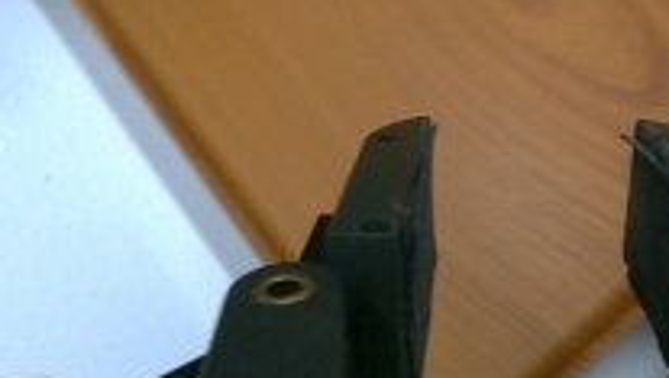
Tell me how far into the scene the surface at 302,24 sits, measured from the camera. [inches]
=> Roughly 8.7 in.
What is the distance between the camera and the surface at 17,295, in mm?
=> Somewhere near 191 mm.
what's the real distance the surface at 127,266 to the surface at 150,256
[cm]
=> Somewhere around 0.6 cm.
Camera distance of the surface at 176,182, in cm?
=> Approximately 20.0 cm.
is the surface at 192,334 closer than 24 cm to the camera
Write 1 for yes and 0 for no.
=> 1
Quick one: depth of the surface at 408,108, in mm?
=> 206 mm.
